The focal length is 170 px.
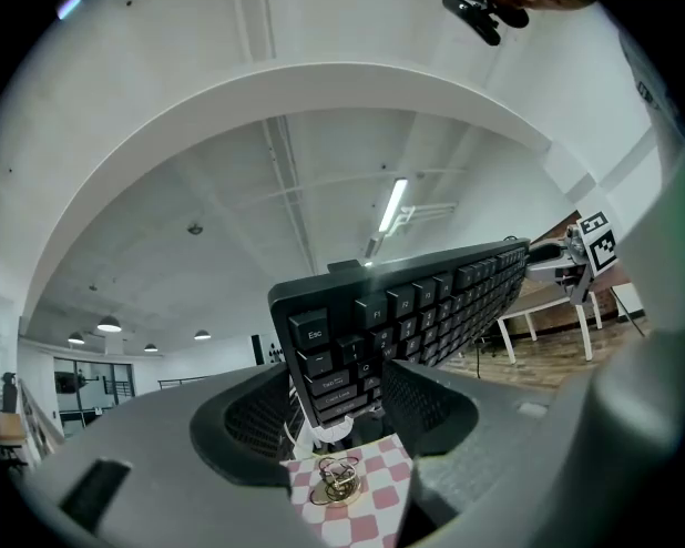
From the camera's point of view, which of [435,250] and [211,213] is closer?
[211,213]

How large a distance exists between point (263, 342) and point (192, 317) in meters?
3.68

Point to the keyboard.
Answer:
(418, 315)

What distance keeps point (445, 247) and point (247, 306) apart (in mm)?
6801

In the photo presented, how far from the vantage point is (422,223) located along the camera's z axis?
4253 millimetres

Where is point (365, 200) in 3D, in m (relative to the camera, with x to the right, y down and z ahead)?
(0.455, -1.473, 3.191)

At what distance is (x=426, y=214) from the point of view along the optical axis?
304.8 cm

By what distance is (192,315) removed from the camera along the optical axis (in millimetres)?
4600

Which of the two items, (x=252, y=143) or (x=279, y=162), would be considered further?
(x=279, y=162)

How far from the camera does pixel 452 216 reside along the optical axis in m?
3.23

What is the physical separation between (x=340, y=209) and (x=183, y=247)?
3.33m

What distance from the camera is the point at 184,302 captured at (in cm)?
396.1

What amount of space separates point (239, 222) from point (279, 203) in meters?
0.85

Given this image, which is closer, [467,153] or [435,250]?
[467,153]

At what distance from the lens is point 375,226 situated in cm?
413.0

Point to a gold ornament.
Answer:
[337,480]

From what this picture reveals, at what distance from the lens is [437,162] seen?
8.190 feet

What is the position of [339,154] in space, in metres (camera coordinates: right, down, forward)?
(-0.033, -1.732, 2.151)

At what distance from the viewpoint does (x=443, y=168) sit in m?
2.60
